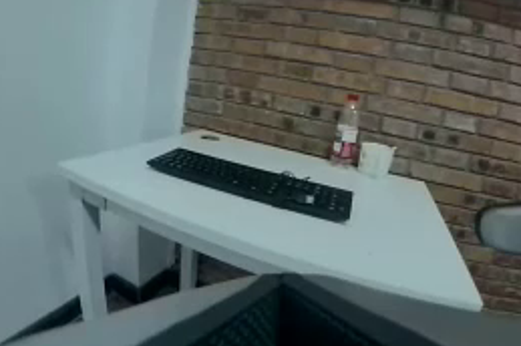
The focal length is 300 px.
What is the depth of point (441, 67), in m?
0.851
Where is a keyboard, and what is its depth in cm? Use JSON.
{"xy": [250, 184], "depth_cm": 61.0}
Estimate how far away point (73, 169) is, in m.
0.565
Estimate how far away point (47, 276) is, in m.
0.849
